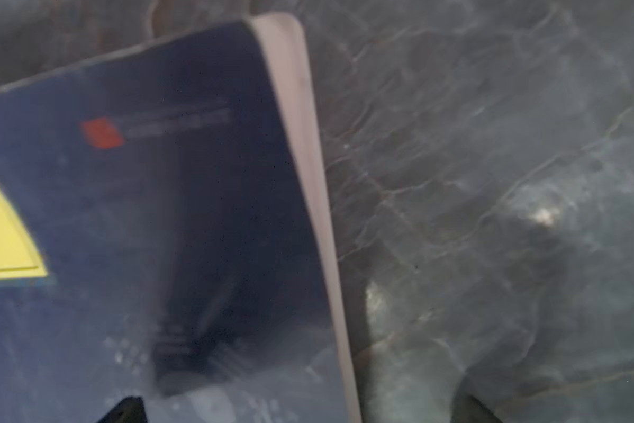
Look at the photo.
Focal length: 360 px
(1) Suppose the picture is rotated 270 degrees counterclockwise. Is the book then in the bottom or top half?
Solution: Top
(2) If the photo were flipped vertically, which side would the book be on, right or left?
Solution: Left
